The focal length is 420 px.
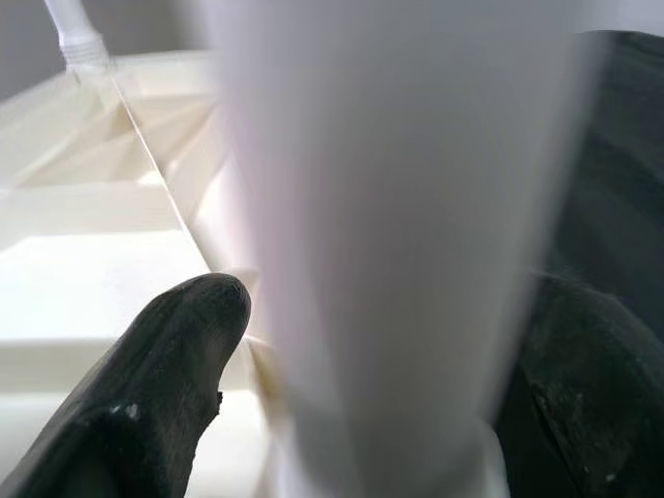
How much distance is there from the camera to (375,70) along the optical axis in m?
0.063

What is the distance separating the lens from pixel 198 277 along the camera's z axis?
0.298ft

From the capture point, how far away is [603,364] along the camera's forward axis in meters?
0.067

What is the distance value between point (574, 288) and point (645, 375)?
0.020 meters

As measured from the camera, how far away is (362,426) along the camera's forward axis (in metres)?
0.072

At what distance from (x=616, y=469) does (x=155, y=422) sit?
69 millimetres

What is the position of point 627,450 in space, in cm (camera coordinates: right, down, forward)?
(4.3, 3.1, 6.2)

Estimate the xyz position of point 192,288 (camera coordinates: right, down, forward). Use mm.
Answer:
(-27, 9, 82)

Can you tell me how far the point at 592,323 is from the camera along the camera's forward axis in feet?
0.230

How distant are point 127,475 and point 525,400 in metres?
0.071

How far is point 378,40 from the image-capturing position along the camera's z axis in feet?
0.201

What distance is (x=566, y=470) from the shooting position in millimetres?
74

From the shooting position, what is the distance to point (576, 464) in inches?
2.79

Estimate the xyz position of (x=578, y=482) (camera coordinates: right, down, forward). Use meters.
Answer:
(0.042, 0.041, 0.071)

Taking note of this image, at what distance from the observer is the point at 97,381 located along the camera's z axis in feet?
0.201
